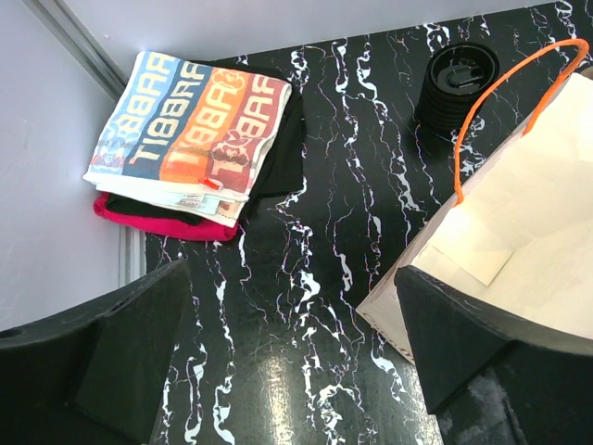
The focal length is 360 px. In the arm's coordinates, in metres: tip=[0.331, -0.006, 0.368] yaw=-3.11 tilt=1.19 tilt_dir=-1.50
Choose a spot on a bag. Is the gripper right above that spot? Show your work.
Bag: at (510, 241)
Where the gripper would land: (318, 325)
Gap right in the picture ≈ 0.251 m
Gap up in the picture ≈ 0.106 m
Picture right, in the arm's axes = (cos(yaw), sin(yaw)) = (cos(-3.11), sin(-3.11)) = (-1.000, -0.032)
Picture up, in the arm's axes = (-sin(yaw), cos(yaw)) = (0.032, -1.000)
Move = gap right · picture right + gap up · picture up = 0.251 · (-1.000, -0.032) + 0.106 · (0.032, -1.000) = (-0.248, -0.114) m
New position = tip + move = (0.331, -0.006) + (-0.248, -0.114) = (0.083, -0.120) m
Distance to move = √((-0.248)² + (-0.114)²) = 0.273 m
Lined up (within 0.02 m)? 0.273 ≥ 0.02, so no
